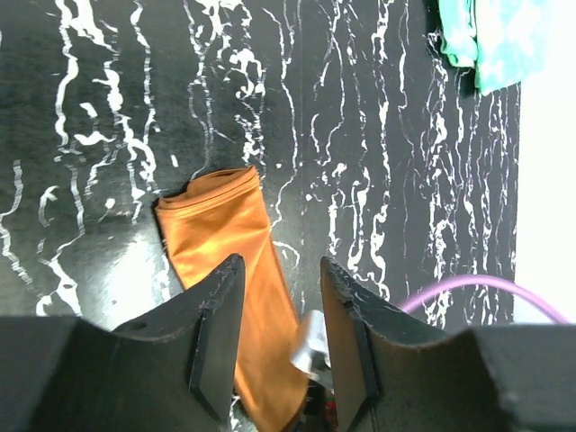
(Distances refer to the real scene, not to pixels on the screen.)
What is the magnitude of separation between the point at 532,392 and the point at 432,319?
538 millimetres

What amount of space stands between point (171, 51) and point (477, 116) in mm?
484

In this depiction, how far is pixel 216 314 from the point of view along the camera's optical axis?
0.088 m

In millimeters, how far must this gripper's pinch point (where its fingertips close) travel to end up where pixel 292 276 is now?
217

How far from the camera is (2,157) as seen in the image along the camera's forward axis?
0.732ft

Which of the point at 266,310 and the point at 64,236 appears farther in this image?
the point at 266,310

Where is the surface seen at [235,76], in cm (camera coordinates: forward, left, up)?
(31.4, 4.8, 12.8)

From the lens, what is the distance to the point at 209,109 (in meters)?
0.301

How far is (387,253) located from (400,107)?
0.187 metres

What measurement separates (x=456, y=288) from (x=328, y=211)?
11.84 inches

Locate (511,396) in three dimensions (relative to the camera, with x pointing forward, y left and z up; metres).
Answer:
(0.030, -0.020, -0.016)

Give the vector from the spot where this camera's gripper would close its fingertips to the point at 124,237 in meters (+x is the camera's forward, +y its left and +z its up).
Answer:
(0.119, 0.125, 0.006)

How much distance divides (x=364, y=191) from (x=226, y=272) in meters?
0.321

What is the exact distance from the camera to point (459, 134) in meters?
0.530

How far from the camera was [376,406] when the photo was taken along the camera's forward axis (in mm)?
64

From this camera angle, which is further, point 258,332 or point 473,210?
point 473,210

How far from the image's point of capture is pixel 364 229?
421mm

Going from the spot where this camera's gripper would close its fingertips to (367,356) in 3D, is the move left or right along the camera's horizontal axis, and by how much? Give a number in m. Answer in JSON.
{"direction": "right", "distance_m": 0.016}

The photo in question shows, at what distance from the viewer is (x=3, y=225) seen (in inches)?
8.88

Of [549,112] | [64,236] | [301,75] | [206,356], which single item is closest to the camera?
[206,356]

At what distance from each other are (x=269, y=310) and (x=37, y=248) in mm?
192

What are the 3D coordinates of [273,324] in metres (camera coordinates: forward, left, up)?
(0.334, 0.015, -0.100)

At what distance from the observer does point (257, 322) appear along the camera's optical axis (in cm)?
32.4

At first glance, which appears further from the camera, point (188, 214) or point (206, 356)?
point (188, 214)

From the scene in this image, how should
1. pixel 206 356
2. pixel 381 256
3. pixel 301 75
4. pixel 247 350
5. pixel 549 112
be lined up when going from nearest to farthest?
pixel 206 356 < pixel 247 350 < pixel 301 75 < pixel 381 256 < pixel 549 112

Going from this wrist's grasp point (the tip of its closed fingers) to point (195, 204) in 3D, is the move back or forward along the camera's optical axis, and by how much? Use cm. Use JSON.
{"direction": "forward", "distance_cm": 11.8}

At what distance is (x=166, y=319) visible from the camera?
0.080 metres
